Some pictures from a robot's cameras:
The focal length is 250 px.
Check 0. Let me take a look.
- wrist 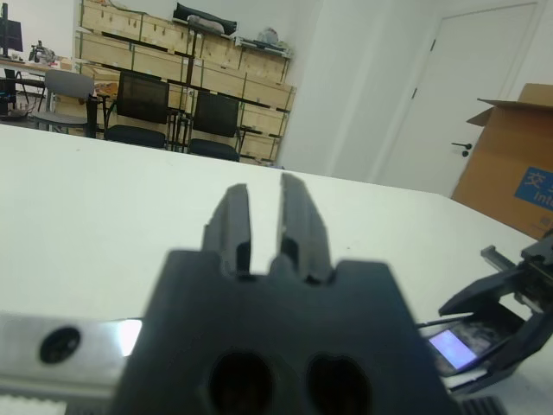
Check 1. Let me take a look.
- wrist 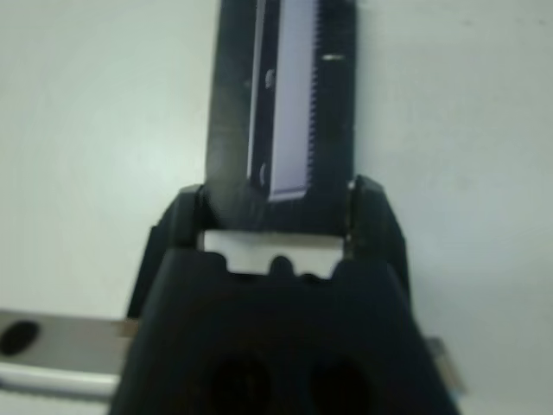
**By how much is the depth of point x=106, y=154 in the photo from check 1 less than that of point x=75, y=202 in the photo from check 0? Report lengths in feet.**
0.5 feet

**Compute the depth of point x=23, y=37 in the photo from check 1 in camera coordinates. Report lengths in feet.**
0.5 feet

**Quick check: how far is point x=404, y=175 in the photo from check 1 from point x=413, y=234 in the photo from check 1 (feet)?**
0.1 feet

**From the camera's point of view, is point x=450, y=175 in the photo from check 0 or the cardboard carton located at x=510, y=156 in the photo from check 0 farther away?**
Point x=450, y=175 in the photo from check 0

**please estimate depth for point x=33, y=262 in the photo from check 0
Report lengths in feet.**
0.7 feet

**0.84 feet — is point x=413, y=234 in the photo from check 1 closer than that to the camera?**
Yes

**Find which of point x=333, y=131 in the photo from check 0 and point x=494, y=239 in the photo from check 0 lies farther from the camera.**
Point x=333, y=131 in the photo from check 0

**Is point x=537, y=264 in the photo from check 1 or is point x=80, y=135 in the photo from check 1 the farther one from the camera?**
Point x=80, y=135 in the photo from check 1

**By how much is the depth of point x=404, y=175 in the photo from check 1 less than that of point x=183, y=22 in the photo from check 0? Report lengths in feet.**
7.6 feet

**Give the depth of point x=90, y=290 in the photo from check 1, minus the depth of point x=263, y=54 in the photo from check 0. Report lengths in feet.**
-8.3 feet

